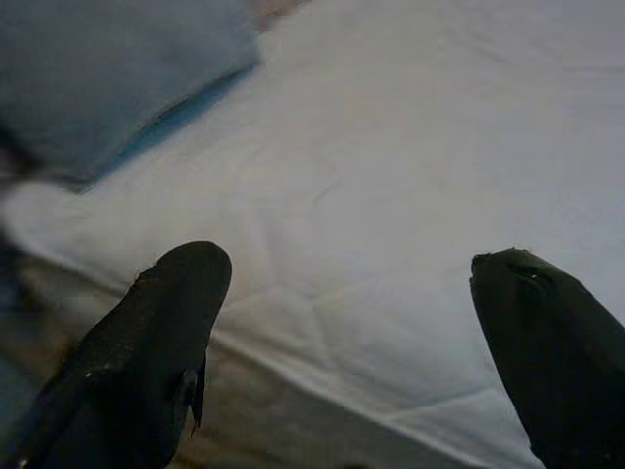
The nearer to the camera, of the spot at pixel (351, 442) and the spot at pixel (341, 136), is the spot at pixel (351, 442).
Of the spot at pixel (413, 207) and the spot at pixel (191, 296), the one farther from the camera is the spot at pixel (413, 207).
The range from the camera to the spot at pixel (564, 425) is 0.067 meters.
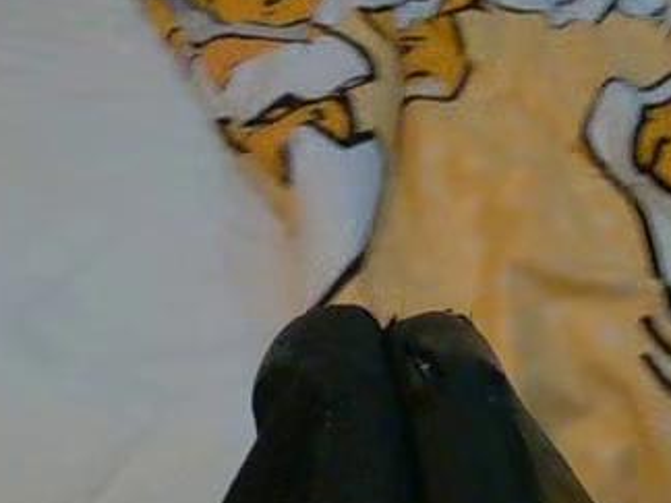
The nearer to the camera, of the spot at pixel (582, 346) and the spot at pixel (247, 195), is the spot at pixel (582, 346).
Of the spot at pixel (576, 125) and the spot at pixel (96, 100), the one farther from the camera is the spot at pixel (96, 100).
The range from the camera to the spot at pixel (419, 208) is 0.405 meters.
